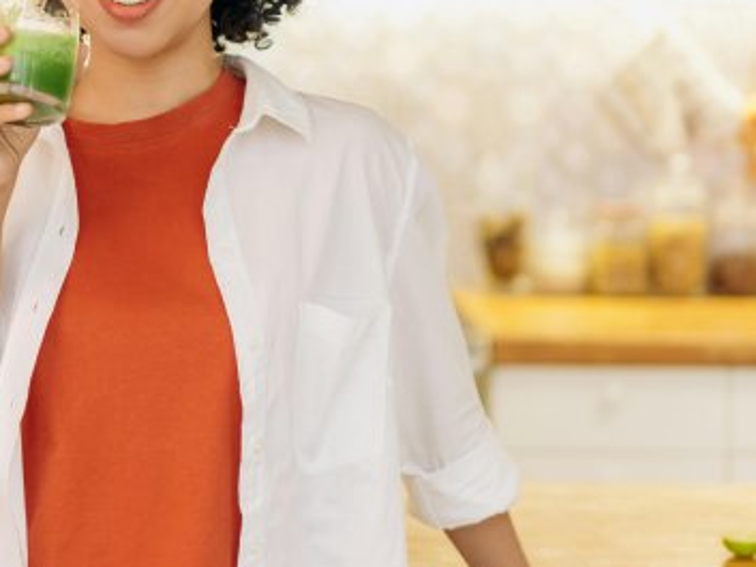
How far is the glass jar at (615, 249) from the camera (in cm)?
398.2
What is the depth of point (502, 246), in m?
3.992
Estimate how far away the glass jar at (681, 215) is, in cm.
398.2
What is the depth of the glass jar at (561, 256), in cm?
400.8
